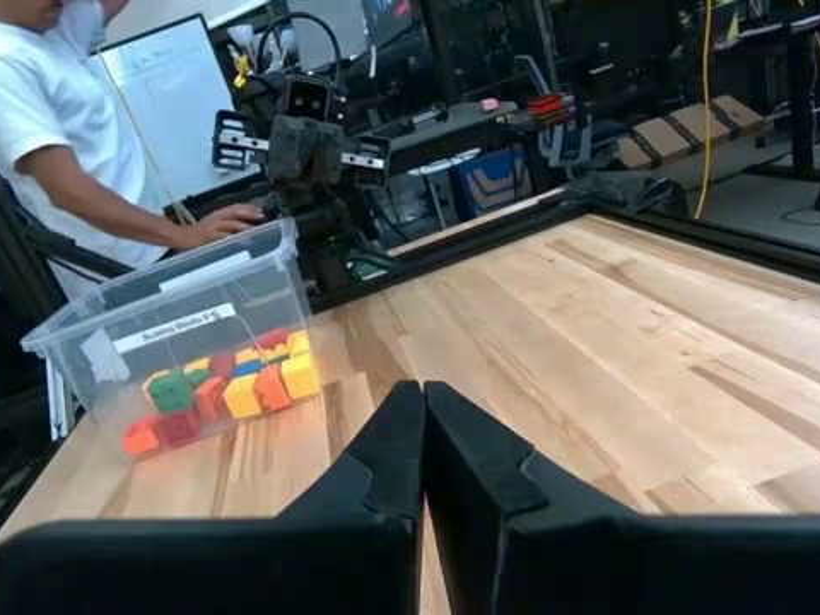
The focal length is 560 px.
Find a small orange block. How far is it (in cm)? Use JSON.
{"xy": [274, 398], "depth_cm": 53.7}
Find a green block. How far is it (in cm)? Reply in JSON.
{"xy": [168, 390], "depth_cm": 51.9}
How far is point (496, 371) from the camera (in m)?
0.47
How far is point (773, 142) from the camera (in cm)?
345.6
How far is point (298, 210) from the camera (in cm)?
70.1
